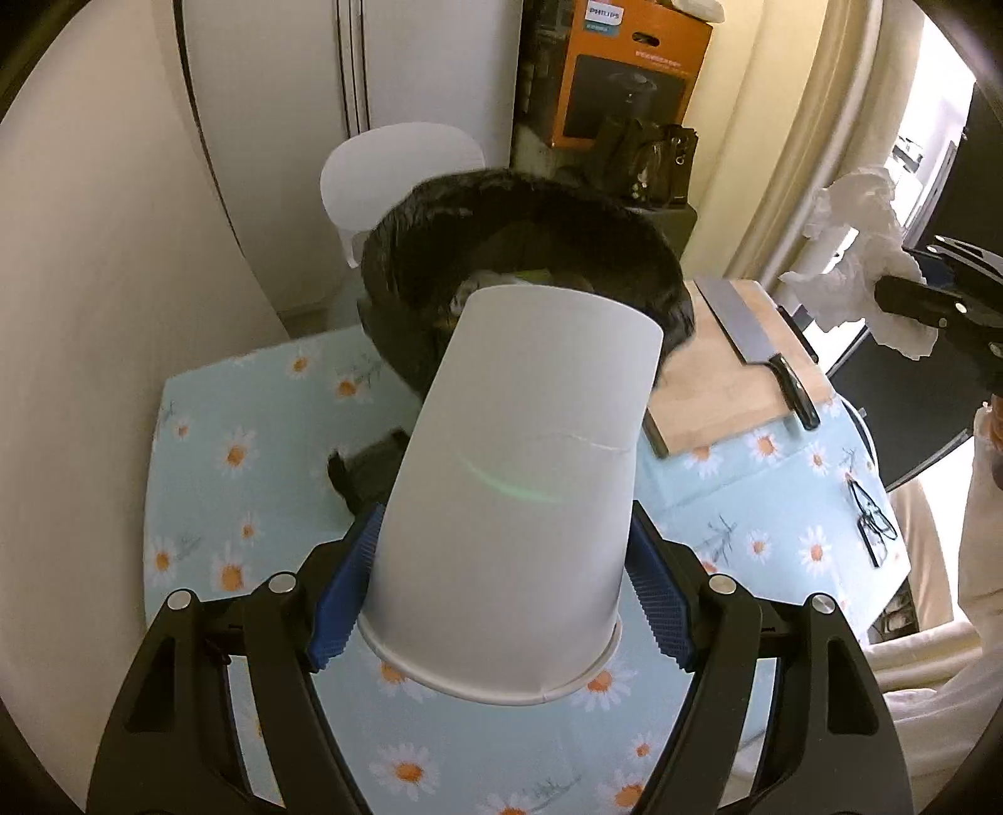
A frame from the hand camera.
If this photo were rotated a full 360 degrees, would the knife at column 759, row 345 end up to the right or left of the white paper cup at column 521, row 464?

Right.

Suppose a depth-based mist overlay is applied to the picture. Which of the knife at column 759, row 345 or the white paper cup at column 521, row 464 would be hidden less by the mist?

The white paper cup.

One statement says the blue daisy cloth at column 239, row 452 is right of the image centre; another says it is left. Which should be accepted, the first or the second?

The second.

